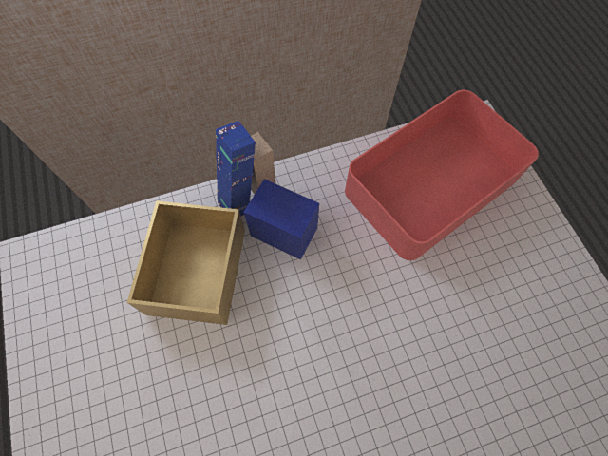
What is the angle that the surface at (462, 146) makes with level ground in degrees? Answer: 0
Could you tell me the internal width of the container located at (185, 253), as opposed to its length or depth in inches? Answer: 5.3
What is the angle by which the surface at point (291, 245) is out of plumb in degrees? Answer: 0
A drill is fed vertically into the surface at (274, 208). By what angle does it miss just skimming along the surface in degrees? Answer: 90
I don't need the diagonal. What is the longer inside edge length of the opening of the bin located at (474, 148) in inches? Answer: 12.2
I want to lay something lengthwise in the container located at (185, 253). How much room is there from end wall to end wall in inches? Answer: 6.7
